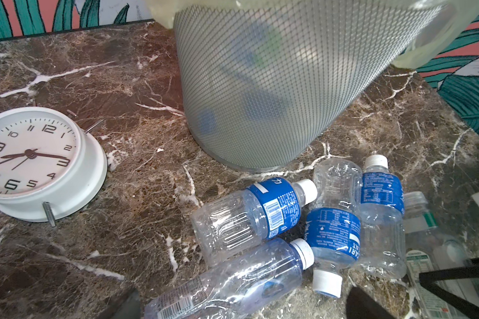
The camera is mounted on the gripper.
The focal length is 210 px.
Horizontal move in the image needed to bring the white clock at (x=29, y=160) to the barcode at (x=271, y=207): right.
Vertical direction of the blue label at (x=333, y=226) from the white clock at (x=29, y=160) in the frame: down
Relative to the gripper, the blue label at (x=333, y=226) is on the right.
